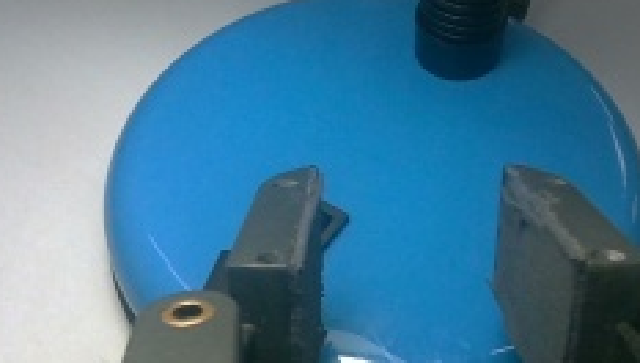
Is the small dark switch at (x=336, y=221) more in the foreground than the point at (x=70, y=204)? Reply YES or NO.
YES
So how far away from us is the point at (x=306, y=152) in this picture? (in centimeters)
15.2 cm
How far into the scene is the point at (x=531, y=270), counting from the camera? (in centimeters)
8.7 cm
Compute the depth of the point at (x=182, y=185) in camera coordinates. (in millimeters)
148 mm
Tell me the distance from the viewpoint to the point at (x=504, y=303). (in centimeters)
10.2 cm
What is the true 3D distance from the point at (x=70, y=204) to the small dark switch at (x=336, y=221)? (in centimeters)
8.3 cm
